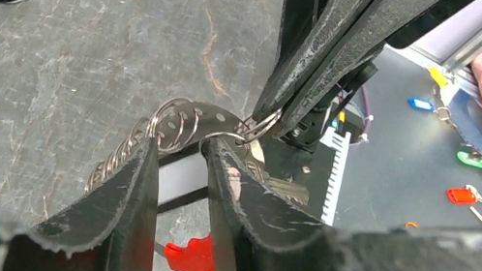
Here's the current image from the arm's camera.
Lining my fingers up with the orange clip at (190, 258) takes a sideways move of 0.4 cm to the right.
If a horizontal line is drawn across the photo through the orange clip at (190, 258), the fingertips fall above it.
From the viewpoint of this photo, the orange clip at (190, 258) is 20.9 cm away.
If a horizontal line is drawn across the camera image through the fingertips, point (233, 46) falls above it.
